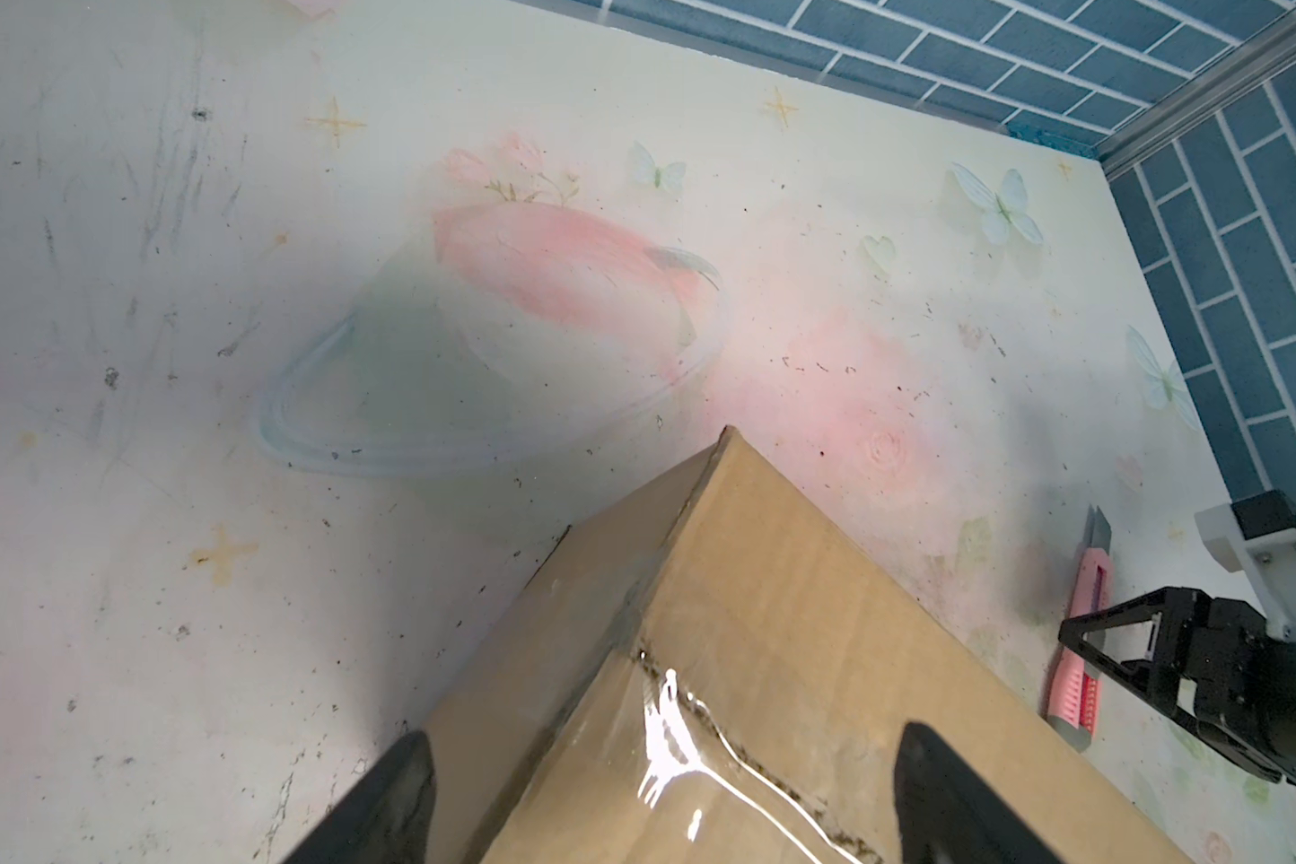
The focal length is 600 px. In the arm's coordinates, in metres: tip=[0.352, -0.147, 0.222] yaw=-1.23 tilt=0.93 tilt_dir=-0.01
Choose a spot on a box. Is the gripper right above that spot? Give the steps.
Box: pixel (792, 617)
Going straight down, the gripper lands at: (580, 735)
Gap right in the image ~ 0.060 m
Gap up in the image ~ 0.023 m
Image right, in the arm's axes = (cos(yaw), sin(yaw)) = (cos(-1.23), sin(-1.23)) = (0.334, -0.942)
Image up, in the arm's axes = (-sin(yaw), cos(yaw)) = (0.942, 0.334)
Move = gap right * image right + gap up * image up = 0.060 * (0.334, -0.942) + 0.023 * (0.942, 0.334) = (0.042, -0.049) m
New position = tip + move = (0.352, -0.147) + (0.042, -0.049) = (0.394, -0.196) m
Length of the move = sqrt(0.042**2 + (-0.049)**2) = 0.065 m
Lined up (within 0.02 m)? 0.065 >= 0.02, so no
